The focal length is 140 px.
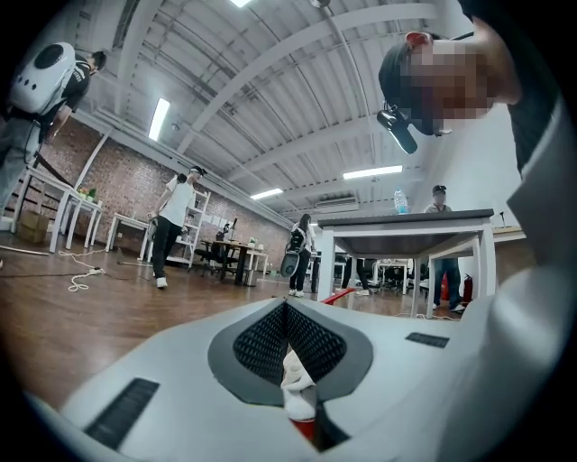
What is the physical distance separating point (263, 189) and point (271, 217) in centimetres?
148.8

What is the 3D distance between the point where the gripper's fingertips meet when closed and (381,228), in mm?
517

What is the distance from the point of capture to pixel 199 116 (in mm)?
1704

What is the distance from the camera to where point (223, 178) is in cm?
391.9

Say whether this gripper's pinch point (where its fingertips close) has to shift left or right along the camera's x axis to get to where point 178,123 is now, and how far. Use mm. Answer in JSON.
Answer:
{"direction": "left", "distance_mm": 2319}

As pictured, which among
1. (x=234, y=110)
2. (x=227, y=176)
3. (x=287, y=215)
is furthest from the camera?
(x=287, y=215)

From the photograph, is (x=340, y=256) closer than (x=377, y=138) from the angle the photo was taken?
No

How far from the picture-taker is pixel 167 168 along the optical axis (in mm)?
2704

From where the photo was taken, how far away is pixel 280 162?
10.804 ft

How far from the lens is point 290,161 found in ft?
10.44

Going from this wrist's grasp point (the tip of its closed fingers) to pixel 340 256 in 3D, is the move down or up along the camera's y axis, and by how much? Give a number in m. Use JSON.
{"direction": "down", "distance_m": 1.276}

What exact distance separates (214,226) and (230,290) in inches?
102.84

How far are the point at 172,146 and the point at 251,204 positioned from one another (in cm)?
318.7

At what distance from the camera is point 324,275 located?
1.791 feet

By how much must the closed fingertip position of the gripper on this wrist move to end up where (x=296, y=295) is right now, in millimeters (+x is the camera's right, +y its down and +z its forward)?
(153, 1041, 1966)

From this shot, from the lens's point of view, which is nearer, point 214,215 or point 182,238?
point 182,238

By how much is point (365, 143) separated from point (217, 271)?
15.221 ft

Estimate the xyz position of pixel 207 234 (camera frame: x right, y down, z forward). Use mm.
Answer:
(-2309, 168, 3675)

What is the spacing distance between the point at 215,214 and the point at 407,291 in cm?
592.2

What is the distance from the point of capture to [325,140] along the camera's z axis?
7.051 feet

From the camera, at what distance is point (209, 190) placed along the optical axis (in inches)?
149.79

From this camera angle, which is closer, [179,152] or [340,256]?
[179,152]

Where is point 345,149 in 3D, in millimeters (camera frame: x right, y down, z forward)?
(1277, -1703, 2543)

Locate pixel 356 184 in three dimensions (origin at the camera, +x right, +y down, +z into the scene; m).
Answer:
(1.882, -1.180, 3.311)

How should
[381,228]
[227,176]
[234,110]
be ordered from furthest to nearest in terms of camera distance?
[227,176] > [234,110] > [381,228]

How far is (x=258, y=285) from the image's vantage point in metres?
2.61

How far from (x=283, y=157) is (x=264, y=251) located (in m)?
3.94
